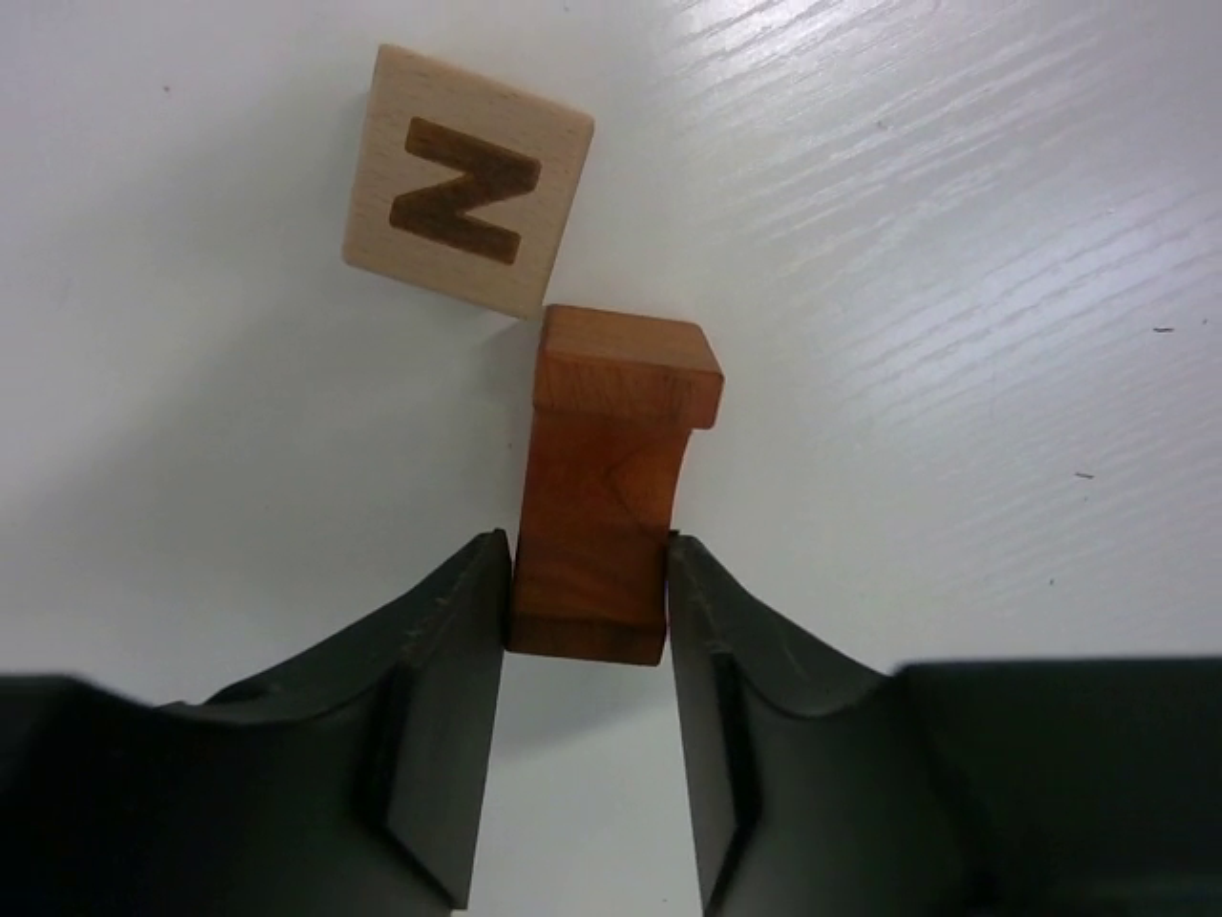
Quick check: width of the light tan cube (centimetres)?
Approx. 3 centimetres
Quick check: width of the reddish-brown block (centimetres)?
Approx. 3 centimetres
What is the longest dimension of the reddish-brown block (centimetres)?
Approx. 7 centimetres
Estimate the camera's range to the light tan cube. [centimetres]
Approx. 10 centimetres
